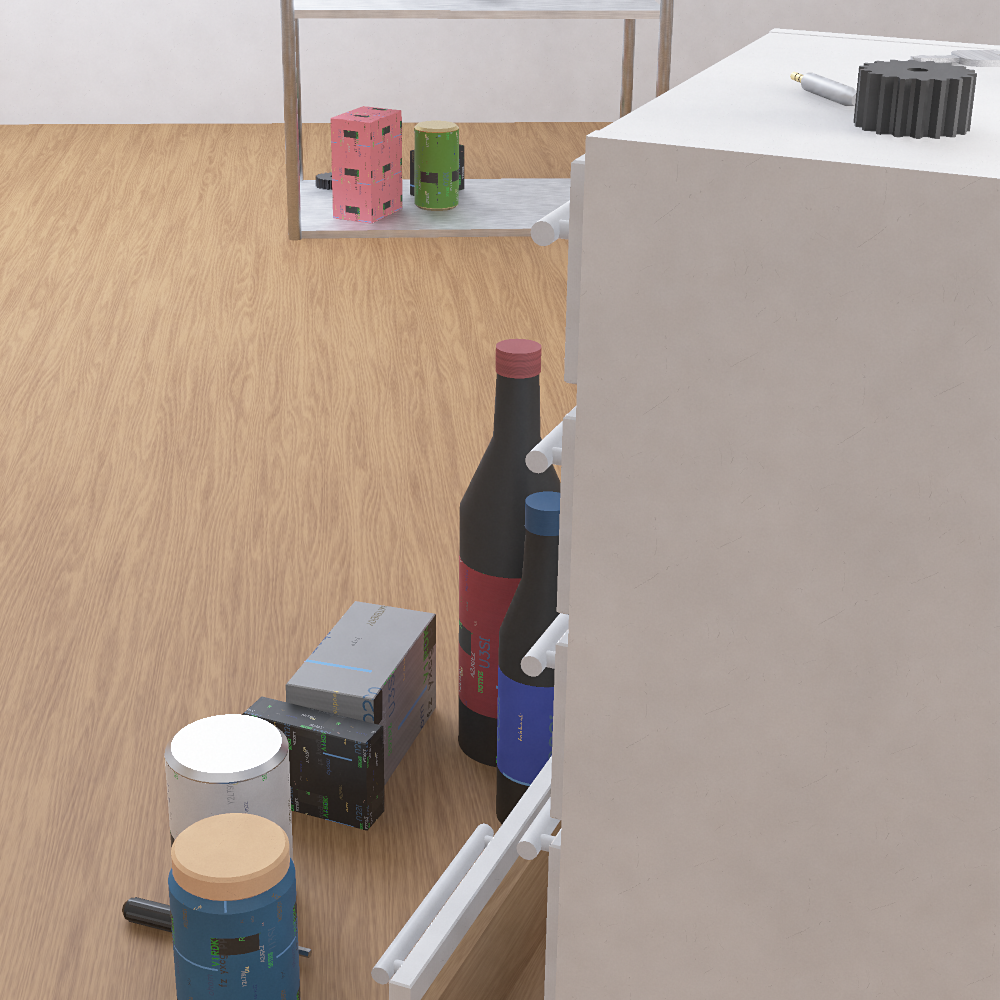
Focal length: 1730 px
what is distance of the jar near (234, 911) to the camera
Roughly is fine.

36 in

How far is it from the plug near (826, 88) over to the box near (374, 674)? Roughly is fine.

23 in

For my depth test, please say which of the gear near (914, 98) and pixel (305, 725) is the farther object.

Pixel (305, 725)

